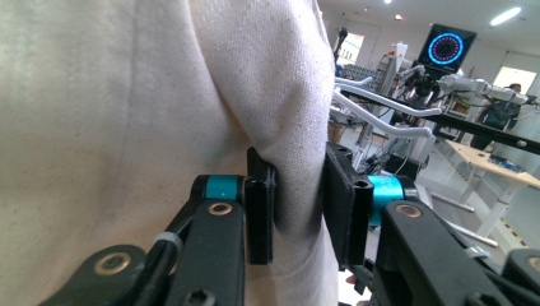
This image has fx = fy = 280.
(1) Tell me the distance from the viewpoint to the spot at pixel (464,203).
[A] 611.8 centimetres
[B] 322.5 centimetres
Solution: [B] 322.5 centimetres
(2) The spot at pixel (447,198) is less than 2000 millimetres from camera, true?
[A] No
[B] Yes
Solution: [A] No
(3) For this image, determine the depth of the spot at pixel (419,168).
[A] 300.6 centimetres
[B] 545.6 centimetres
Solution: [A] 300.6 centimetres
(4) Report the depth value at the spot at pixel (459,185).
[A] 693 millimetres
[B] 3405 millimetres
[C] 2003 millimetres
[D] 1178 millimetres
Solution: [B] 3405 millimetres
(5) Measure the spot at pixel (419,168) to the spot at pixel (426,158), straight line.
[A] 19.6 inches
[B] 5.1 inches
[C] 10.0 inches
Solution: [C] 10.0 inches
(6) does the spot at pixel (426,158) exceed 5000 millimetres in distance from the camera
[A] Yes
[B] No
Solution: [B] No
